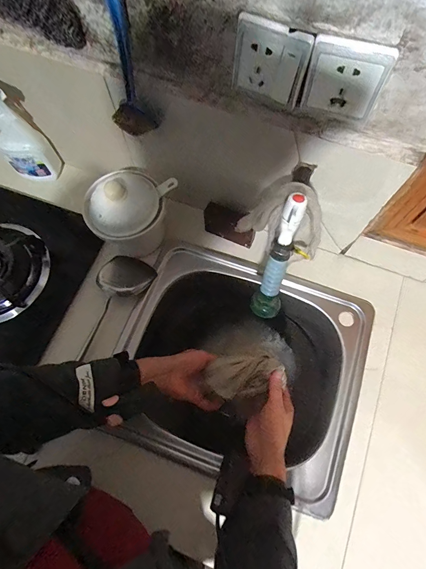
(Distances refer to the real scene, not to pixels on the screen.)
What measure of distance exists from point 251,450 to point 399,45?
20.41 inches

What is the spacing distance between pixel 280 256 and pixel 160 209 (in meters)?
0.300

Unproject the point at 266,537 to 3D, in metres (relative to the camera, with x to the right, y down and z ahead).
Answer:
(0.063, 0.300, 0.366)

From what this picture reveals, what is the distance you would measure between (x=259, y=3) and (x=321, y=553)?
2.583 ft

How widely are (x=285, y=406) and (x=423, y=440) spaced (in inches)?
11.82

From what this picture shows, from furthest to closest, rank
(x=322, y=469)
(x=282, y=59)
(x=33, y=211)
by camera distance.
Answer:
(x=33, y=211) → (x=322, y=469) → (x=282, y=59)

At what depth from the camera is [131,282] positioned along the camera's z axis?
0.669m

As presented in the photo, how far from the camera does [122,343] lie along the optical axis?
64.3 cm

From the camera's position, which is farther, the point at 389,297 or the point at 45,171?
the point at 45,171

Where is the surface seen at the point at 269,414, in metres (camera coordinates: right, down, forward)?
(0.083, 0.193, 0.466)

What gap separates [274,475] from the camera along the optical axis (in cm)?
41.7

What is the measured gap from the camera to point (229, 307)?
74.6cm

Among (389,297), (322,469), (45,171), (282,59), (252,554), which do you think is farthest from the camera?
(45,171)

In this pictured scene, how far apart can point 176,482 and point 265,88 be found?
0.650 meters

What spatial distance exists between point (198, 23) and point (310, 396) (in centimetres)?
67.4

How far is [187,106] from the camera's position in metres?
0.539

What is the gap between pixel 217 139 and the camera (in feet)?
1.915

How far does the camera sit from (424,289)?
0.677m

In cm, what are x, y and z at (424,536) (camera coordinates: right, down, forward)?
(35.1, 41.8, 50.8)

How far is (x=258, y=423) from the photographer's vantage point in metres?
0.456

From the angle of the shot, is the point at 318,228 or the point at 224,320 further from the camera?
the point at 224,320

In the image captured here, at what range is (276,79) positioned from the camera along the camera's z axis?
1.413 ft

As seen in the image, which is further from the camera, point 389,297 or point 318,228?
point 389,297
